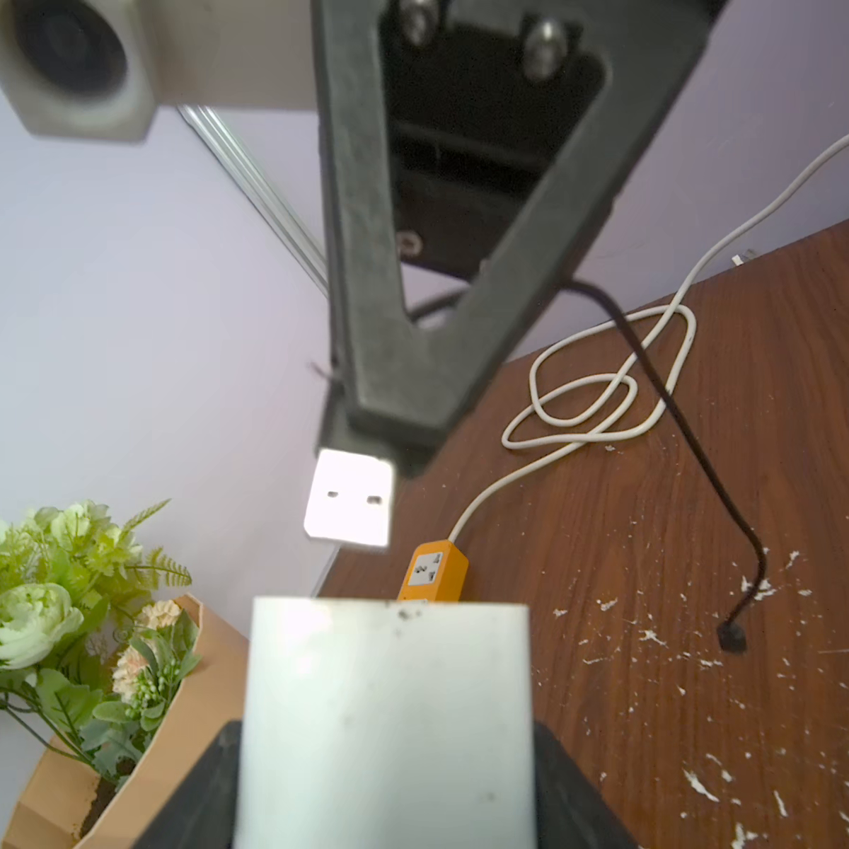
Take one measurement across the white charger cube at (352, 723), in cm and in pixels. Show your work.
Physical span: about 4.6 cm
Edge pixels: (243, 723), (532, 723)
Span in the image = 532 - 243 = 289 px
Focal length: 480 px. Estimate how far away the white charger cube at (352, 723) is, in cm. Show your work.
Depth = focal length * physical span / span in the image = 480 * 4.6 / 289 = 7.6 cm
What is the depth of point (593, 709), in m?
0.307
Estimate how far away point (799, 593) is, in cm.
27.4
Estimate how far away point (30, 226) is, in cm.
49.6
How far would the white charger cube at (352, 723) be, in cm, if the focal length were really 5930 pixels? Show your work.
Depth = focal length * physical span / span in the image = 5930 * 4.6 / 289 = 94.4 cm
